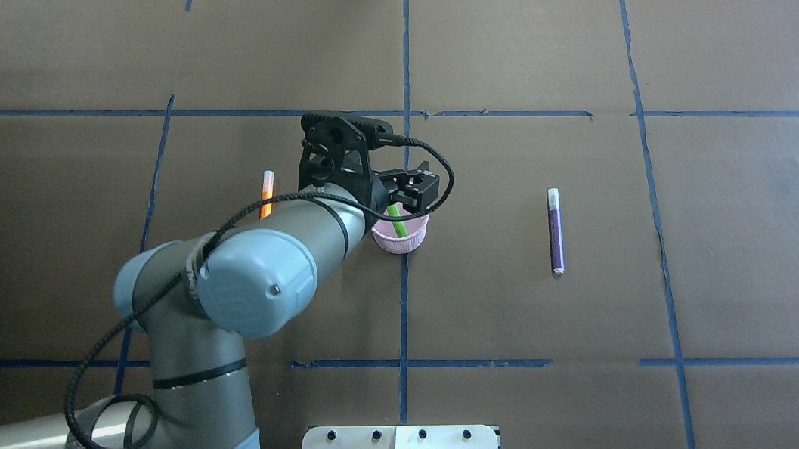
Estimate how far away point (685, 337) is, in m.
0.77
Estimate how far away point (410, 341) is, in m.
0.77
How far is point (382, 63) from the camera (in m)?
0.93
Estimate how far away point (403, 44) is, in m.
0.94
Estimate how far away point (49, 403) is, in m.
0.73
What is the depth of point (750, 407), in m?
0.74
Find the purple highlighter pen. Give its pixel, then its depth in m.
(553, 198), 0.842 m
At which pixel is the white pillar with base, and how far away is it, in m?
(316, 436), 0.710 m
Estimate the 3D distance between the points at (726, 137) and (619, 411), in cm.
48.3
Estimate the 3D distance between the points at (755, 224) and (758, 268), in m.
0.07
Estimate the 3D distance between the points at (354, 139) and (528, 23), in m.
0.60
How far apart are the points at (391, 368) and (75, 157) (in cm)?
61.1
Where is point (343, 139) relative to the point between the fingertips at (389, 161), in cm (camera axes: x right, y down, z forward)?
-3.3, -1.5, -18.1
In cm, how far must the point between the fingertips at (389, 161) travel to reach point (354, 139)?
18.8
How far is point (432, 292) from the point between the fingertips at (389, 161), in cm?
23.4
